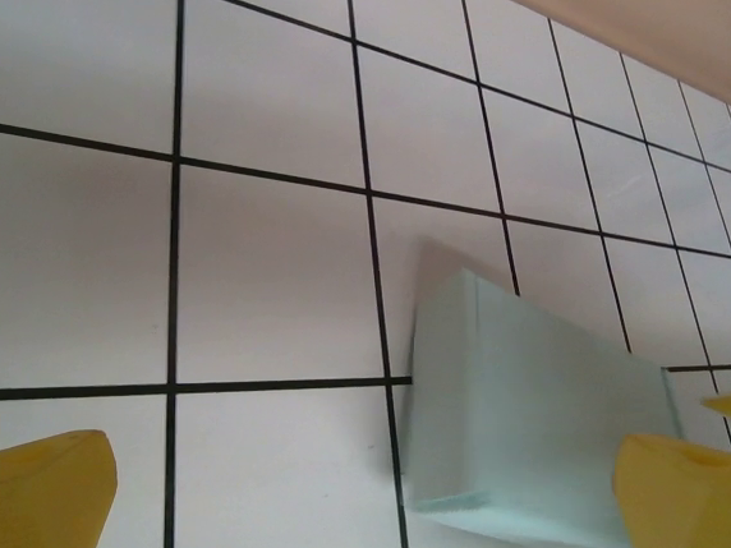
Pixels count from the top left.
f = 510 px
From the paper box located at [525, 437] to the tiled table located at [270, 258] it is 135 mm.
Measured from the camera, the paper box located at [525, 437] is 209 mm away.
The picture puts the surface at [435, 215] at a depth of 293 mm.
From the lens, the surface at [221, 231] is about 223 mm away.
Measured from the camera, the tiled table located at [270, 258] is 232 mm away.
